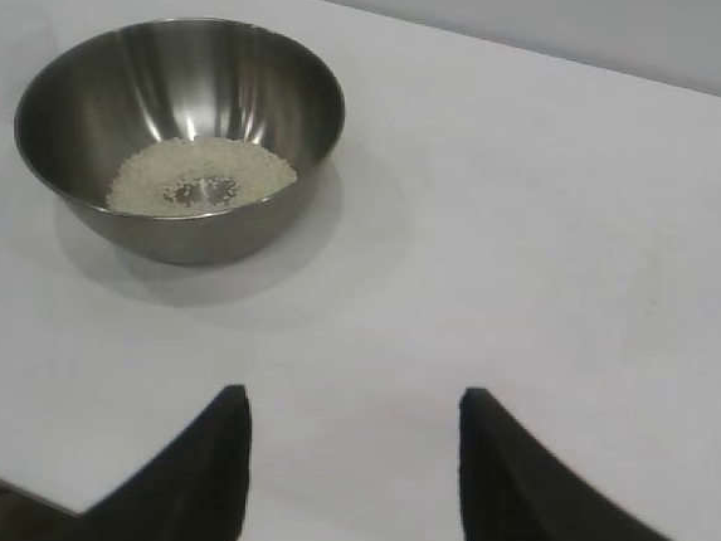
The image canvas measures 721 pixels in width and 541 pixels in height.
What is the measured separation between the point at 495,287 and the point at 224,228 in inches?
7.85

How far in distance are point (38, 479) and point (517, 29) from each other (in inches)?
24.29

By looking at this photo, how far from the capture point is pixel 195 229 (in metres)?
0.392

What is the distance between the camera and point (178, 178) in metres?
0.518

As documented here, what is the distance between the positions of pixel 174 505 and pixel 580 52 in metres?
0.713

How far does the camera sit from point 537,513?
0.263 ft

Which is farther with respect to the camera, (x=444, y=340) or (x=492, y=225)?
(x=492, y=225)

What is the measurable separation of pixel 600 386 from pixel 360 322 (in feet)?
0.533

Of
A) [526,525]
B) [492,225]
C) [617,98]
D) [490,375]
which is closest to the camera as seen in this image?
[526,525]

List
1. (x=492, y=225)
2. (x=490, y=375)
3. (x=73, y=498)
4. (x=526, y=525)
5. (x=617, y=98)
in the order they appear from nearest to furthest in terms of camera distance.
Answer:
(x=526, y=525)
(x=73, y=498)
(x=490, y=375)
(x=492, y=225)
(x=617, y=98)

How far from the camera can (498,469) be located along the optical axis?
0.096m

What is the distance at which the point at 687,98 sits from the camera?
2.107 ft

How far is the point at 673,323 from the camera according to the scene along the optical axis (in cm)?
45.7

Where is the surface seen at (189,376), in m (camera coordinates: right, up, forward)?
(-0.109, -0.068, 0.412)

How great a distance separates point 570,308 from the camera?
46.2cm

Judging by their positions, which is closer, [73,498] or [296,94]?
[73,498]

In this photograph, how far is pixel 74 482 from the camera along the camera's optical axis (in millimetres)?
366

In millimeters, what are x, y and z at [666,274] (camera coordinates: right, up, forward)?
(228, -3, 487)

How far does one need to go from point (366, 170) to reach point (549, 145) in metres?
0.170

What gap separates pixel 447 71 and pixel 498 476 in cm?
61.0

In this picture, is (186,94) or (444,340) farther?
(186,94)

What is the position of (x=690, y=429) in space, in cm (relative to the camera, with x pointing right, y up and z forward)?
(20.4, -9.8, 40.4)

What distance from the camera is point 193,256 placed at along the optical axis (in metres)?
0.431
